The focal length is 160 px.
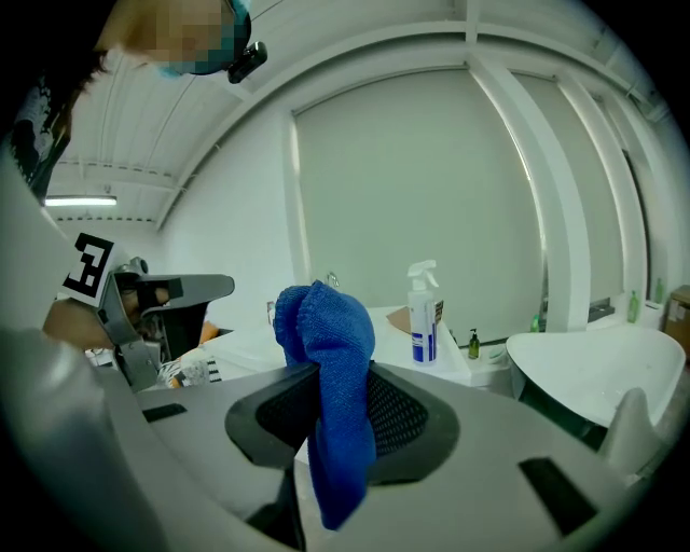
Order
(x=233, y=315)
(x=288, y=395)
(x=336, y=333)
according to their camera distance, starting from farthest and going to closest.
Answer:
(x=233, y=315) → (x=336, y=333) → (x=288, y=395)

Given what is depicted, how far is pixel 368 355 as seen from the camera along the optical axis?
94 millimetres

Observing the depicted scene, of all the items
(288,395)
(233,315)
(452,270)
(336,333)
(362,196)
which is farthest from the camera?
(233,315)

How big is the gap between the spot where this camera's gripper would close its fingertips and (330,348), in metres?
0.020

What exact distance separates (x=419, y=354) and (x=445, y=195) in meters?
0.896

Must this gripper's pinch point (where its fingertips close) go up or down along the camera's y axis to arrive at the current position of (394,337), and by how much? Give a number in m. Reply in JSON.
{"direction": "down", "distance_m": 0.139}

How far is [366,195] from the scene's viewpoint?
37.17 inches

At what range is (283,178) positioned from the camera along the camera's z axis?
971 millimetres

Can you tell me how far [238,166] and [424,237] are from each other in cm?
167.2

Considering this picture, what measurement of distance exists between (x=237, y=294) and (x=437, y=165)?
1733 mm

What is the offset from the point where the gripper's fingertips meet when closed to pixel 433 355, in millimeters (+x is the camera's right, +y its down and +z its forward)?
(208, 119, 220)

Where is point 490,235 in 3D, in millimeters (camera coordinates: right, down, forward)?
(821, -255, 729)

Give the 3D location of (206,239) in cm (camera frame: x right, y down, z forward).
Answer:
(-152.5, -44.1, 142.7)

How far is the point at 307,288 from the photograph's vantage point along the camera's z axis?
0.105 metres

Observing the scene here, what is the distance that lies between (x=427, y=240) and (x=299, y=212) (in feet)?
2.825

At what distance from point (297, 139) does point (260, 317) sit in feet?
4.848

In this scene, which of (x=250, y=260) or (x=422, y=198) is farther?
(x=250, y=260)

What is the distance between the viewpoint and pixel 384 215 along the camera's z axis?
92.2cm

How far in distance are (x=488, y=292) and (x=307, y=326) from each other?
1083 mm

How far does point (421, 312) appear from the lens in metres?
0.329

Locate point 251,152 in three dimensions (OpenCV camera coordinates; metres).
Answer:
(-0.822, -1.116, 1.082)

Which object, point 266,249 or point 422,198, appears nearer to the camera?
point 422,198

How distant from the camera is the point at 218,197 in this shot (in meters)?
1.294

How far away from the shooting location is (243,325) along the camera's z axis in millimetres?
1228

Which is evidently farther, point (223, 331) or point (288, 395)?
point (223, 331)

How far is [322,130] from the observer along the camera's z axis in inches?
39.06

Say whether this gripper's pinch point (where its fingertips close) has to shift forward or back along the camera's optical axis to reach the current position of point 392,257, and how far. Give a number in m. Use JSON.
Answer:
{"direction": "forward", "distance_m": 0.826}
